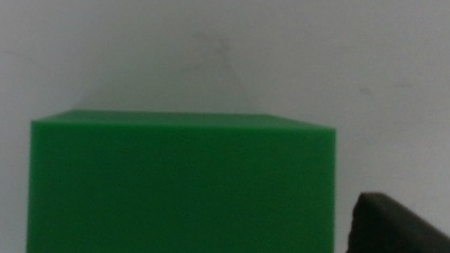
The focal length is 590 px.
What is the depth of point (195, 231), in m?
0.105
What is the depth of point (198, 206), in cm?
10.5
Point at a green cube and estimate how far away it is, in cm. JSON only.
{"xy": [183, 200], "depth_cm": 10.5}
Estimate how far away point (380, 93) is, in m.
0.156
